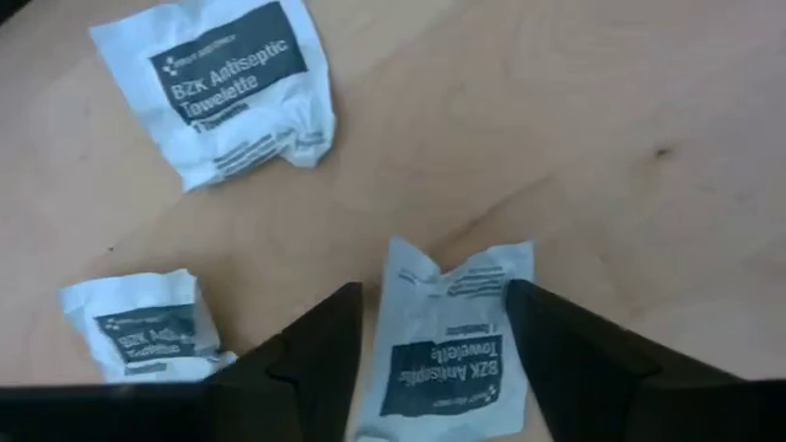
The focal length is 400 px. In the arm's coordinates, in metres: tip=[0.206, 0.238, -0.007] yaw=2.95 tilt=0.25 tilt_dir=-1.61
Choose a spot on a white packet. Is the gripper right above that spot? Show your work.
White packet: pixel (448, 338)
Where the gripper would land: (433, 294)
Offset right in the picture ≈ 0.004 m
Offset up in the picture ≈ -0.009 m
Picture right, in the arm's axes = (cos(yaw), sin(yaw)) = (cos(2.95), sin(2.95)) = (-0.982, 0.190)
Picture up, in the arm's axes = (-sin(yaw), cos(yaw)) = (-0.190, -0.982)
Move = offset right × picture right + offset up × picture up = 0.004 × (-0.982, 0.190) + (-0.009) × (-0.190, -0.982) = (-0.002, 0.010) m
Goal = tip + move = (0.206, 0.238) + (-0.002, 0.010) = (0.204, 0.248) m
Distance to move = √((-0.002)² + 0.010²) = 0.010 m
Lined up (within 0.02 m)? 0.010 < 0.02, so yes
